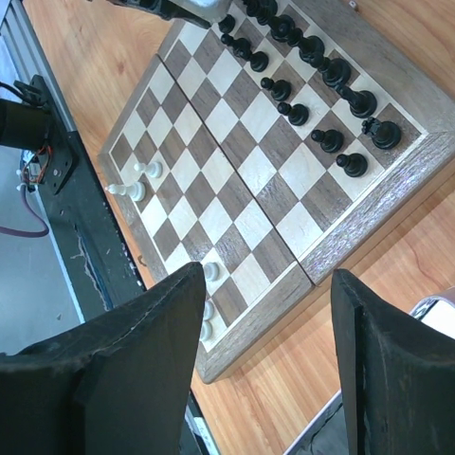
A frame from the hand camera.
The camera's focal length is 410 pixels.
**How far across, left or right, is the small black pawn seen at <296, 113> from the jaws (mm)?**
Probably 15mm to the right.

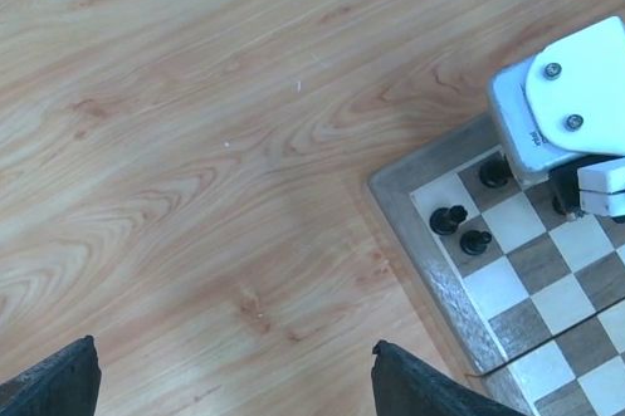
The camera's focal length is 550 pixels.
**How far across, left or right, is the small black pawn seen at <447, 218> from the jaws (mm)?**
Probably 127mm to the right.

